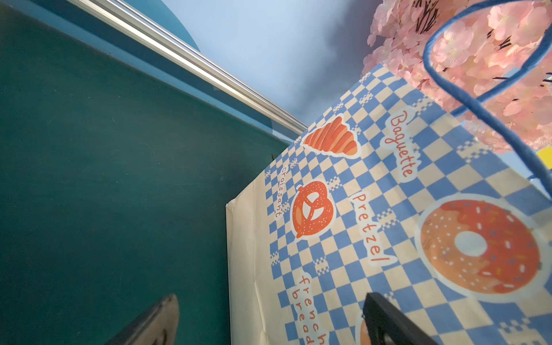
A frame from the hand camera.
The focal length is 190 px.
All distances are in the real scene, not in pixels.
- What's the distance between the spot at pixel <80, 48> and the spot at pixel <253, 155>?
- 32.0 cm
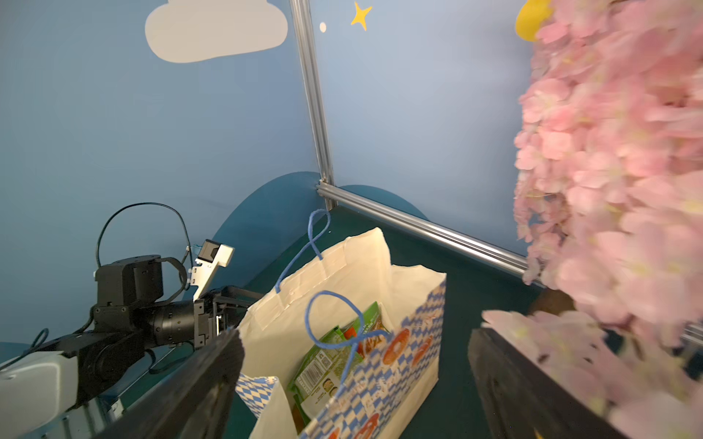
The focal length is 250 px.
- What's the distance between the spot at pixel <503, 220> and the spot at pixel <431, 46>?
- 39.0 cm
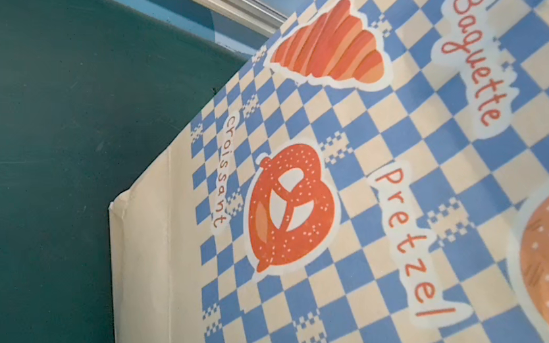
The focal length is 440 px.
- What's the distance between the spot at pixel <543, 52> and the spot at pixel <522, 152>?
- 2.9 cm
